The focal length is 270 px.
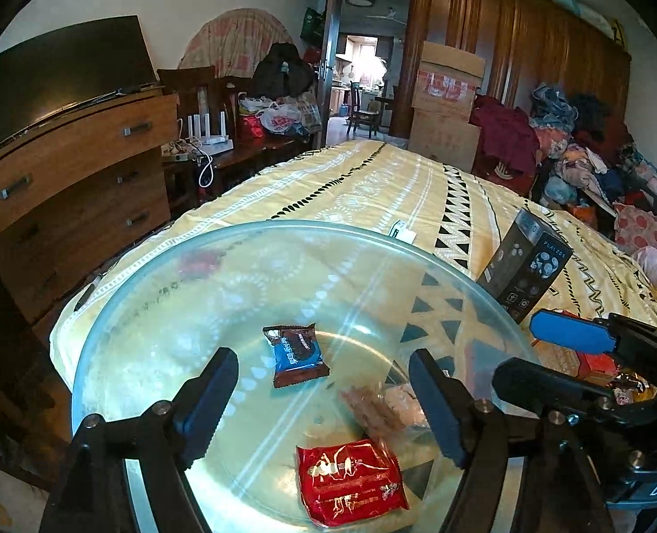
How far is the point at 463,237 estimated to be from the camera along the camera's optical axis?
23.94 inches

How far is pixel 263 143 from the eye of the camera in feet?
5.012

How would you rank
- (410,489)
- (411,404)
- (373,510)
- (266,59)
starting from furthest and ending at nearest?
(266,59) → (411,404) → (410,489) → (373,510)

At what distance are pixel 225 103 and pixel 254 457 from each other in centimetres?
187.0

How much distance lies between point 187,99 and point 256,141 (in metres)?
0.530

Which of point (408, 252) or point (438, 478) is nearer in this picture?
point (438, 478)

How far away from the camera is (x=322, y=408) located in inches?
9.65

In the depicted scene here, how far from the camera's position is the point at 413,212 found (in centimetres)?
65.8

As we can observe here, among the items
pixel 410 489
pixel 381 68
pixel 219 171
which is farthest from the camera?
pixel 381 68

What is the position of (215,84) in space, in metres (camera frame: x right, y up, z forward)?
(-0.694, 1.149, 1.316)

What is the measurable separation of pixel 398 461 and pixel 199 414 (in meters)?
0.216

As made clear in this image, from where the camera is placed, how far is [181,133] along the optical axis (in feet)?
3.802

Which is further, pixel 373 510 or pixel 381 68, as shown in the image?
pixel 381 68

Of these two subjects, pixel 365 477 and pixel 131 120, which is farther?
pixel 131 120

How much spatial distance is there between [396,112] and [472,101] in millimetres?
660

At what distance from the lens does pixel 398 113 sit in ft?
5.814

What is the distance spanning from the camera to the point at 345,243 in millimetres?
302

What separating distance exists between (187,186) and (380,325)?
121.9 centimetres

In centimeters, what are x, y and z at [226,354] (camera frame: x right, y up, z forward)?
(-4.1, -3.5, 10.0)

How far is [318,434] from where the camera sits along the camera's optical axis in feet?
0.726

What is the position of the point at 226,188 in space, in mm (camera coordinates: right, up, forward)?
(-509, 396, 1266)

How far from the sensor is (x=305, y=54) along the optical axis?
200.9 cm

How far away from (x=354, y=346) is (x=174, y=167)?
1151 mm
